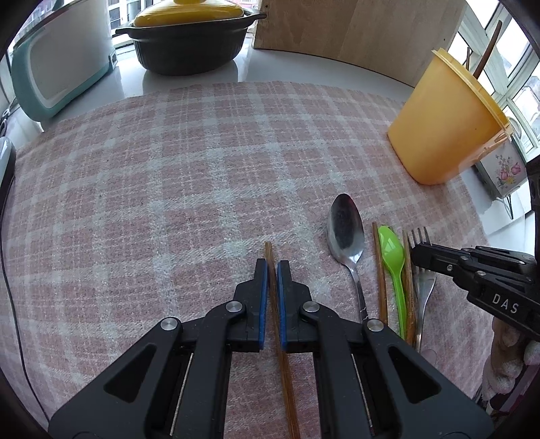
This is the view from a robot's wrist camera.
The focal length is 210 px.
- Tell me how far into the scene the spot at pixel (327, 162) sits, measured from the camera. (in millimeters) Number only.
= 179
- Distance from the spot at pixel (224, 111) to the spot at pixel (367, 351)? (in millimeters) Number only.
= 209
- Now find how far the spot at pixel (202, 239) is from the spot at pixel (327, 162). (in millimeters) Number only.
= 124
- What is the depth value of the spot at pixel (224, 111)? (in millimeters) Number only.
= 181
